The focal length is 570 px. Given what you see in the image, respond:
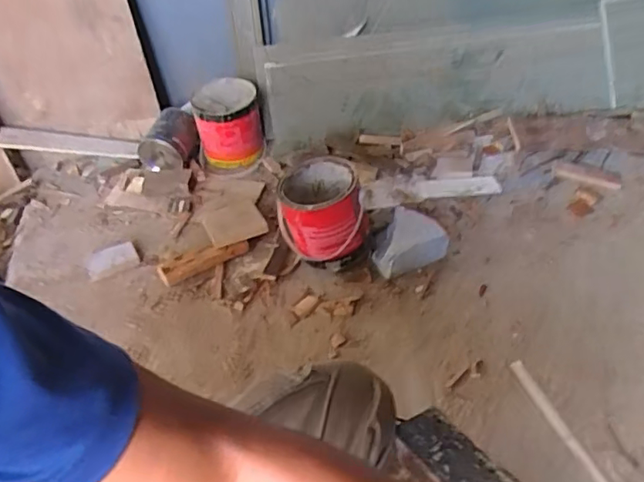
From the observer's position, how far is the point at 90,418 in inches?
10.36

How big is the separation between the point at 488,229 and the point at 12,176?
1.08m

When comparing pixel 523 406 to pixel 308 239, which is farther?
pixel 308 239

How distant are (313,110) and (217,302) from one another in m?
0.54

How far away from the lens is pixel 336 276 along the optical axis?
107.6cm

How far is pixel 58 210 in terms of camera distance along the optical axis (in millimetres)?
1292

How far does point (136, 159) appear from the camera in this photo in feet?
4.41

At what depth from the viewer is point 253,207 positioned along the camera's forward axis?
3.867 feet

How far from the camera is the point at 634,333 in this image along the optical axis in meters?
0.94

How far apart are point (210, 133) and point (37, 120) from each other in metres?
0.40

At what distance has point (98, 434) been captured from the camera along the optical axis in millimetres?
265

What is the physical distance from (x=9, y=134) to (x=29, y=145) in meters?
0.05

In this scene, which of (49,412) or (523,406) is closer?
(49,412)

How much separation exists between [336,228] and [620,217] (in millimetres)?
629

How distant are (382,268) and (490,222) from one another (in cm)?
28.8

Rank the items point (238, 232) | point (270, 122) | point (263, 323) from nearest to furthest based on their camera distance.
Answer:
point (263, 323)
point (238, 232)
point (270, 122)

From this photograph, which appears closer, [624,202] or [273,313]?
[273,313]

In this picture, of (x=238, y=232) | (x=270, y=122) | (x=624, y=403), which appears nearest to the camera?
(x=624, y=403)

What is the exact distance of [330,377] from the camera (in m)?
0.54

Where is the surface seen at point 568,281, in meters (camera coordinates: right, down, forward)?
(0.462, 0.076, 1.053)

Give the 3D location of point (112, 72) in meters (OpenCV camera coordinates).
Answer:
(-0.487, -0.392, 1.325)

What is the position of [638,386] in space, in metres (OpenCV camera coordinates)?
(0.489, 0.225, 0.867)

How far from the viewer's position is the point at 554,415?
84.7 centimetres
